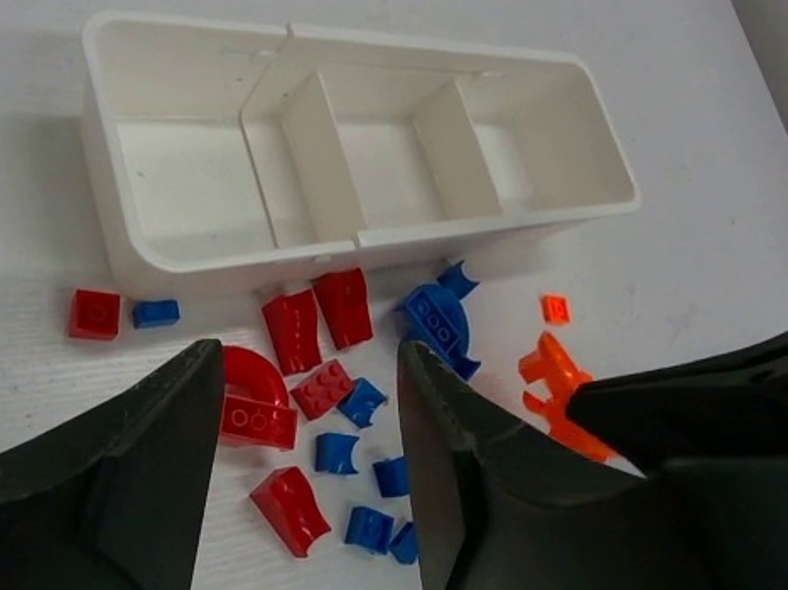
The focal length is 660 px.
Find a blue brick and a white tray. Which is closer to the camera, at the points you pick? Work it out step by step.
Blue brick: pixel (368, 533), depth ≈ 27.2 cm
White tray: pixel (260, 155), depth ≈ 31.2 cm
Comparison: 27.2 < 31.2
Closer to the camera: blue brick
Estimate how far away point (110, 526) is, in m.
0.08
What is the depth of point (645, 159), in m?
0.50
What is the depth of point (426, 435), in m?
0.11
